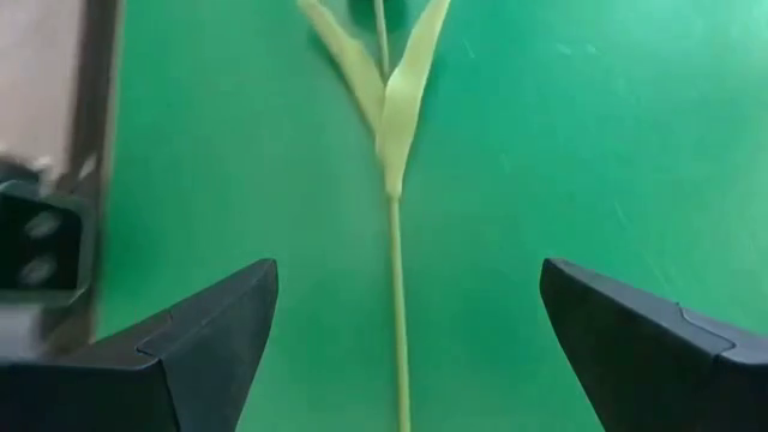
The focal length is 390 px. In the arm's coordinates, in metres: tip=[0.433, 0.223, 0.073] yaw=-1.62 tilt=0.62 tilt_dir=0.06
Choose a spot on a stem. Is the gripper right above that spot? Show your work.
Stem: at (399, 289)
Going straight down, the gripper lands at: (418, 293)
Error right in the image ~ -0.009 m
Error up in the image ~ 0.002 m
Image right, in the arm's axes = (cos(yaw), sin(yaw)) = (cos(-1.62), sin(-1.62)) = (-0.049, -0.999)
Image up, in the arm's axes = (-sin(yaw), cos(yaw)) = (0.999, -0.049)
Move = error right * image right + error up * image up = -0.009 * (-0.049, -0.999) + 0.002 * (0.999, -0.049) = (0.002, 0.009) m
Target = tip + move = (0.433, 0.223) + (0.002, 0.009) = (0.435, 0.232) m
Length of the move = sqrt(0.002**2 + 0.009**2) = 0.009 m
Lined up (within 0.02 m)? 0.009 < 0.02, so yes
